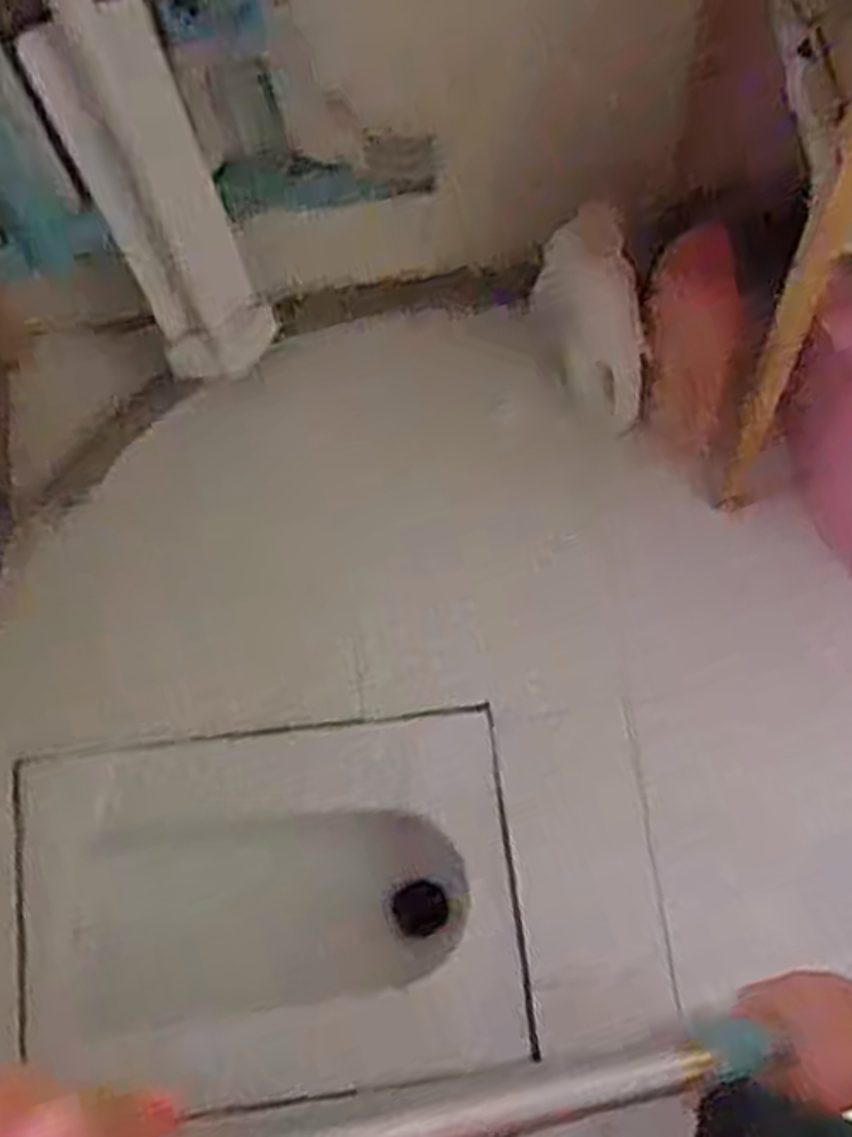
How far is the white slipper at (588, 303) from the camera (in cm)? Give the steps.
Edge pixels: (585, 204), (619, 432)
True size across the view ≈ 26.1 cm
Size in pixels = √((619 - 585)² + (432 - 204)²) = 231 px
Focal length ≈ 1130 px
Depth = focal length × true size / size in pixels = 1130 × 26.1 / 231 = 127.7 cm
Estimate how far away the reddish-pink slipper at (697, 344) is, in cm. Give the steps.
Edge pixels: (697, 224), (695, 466)
True size across the view ≈ 27.4 cm
Size in pixels = √((697 - 695)² + (466 - 224)²) = 242 px
Depth = focal length × true size / size in pixels = 1130 × 27.4 / 242 = 127.9 cm
